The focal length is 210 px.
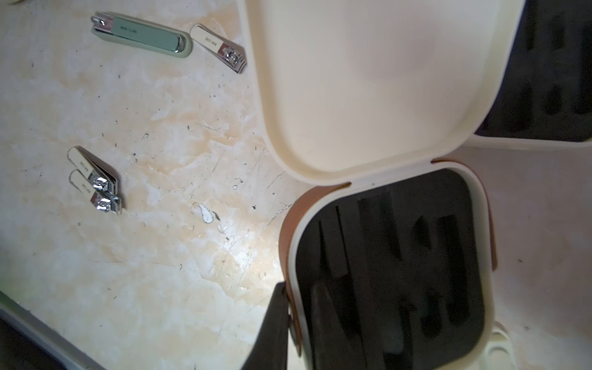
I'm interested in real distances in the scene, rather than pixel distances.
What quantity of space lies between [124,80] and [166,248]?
0.147m

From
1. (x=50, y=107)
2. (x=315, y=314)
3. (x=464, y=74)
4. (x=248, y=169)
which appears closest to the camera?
(x=315, y=314)

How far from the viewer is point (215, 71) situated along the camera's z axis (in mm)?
178

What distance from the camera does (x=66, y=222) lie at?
0.189 m

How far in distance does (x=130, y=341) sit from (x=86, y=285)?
6.1cm

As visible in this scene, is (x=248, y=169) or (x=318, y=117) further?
(x=248, y=169)

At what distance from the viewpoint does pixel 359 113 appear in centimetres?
8.8

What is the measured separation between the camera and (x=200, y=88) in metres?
0.180

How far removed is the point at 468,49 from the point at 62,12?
0.329m

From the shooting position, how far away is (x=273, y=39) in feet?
0.268

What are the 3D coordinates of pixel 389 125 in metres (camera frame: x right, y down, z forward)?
(0.040, -0.023, 0.090)

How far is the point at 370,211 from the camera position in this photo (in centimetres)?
9.4

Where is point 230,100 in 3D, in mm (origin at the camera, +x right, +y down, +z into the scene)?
(-56, -65, 176)

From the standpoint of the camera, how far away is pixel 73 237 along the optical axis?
0.615 ft

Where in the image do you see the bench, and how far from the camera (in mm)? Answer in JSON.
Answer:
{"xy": [160, 256], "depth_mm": 178}

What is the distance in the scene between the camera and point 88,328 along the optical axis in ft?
0.600

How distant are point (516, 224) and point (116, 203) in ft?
1.047

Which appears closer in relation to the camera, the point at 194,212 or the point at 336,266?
the point at 336,266
